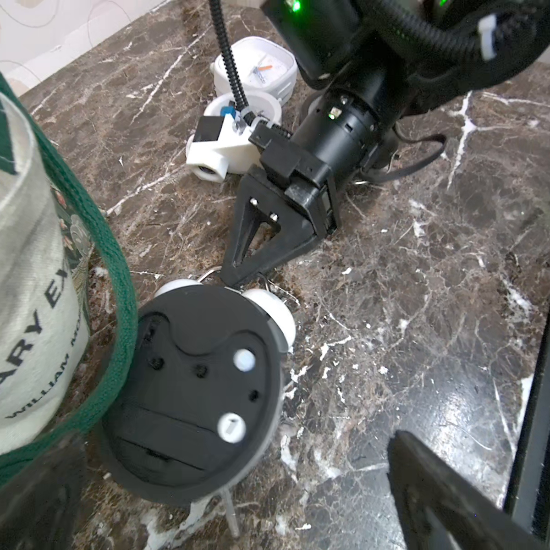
**Let me know the depth of the clock seen at (195, 381). Answer in a sentence.**
Relative to the camera, the clock seen at (195, 381) sits at a depth of 14.5 centimetres.

**How far must I translate sideways so my jaws align with the clock seen at (195, 381)? Answer in a sentence.**
The sideways correction needed to align the end effector with the clock seen at (195, 381) is 2.0 centimetres left.

